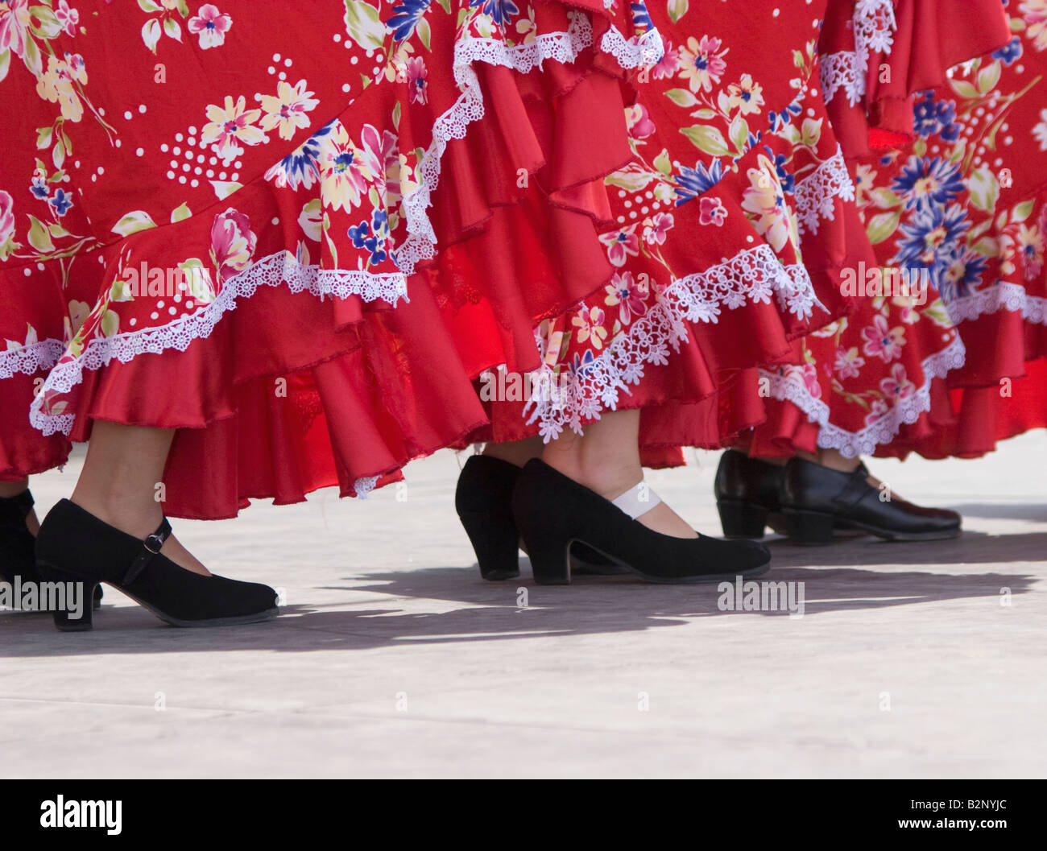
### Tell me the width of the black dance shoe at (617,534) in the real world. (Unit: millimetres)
Approximately 68 millimetres

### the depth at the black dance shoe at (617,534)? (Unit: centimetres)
Approximately 193.2 centimetres

